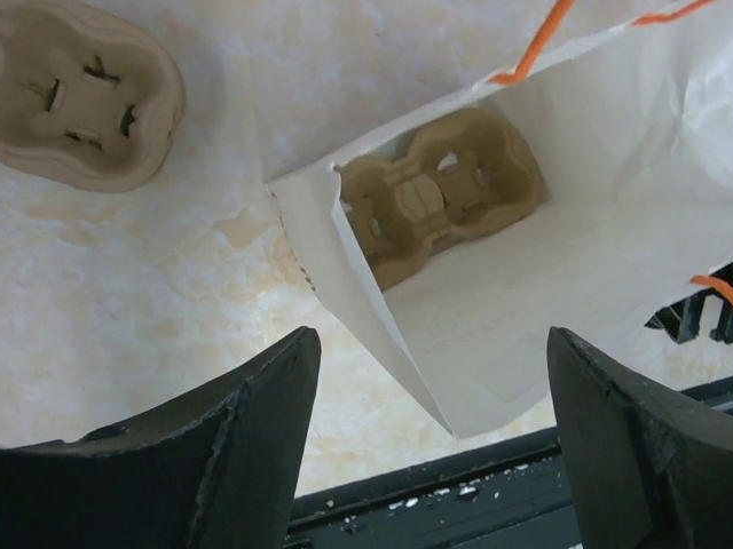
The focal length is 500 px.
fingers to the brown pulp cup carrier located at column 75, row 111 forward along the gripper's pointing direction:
0.211 m
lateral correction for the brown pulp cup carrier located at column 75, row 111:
left
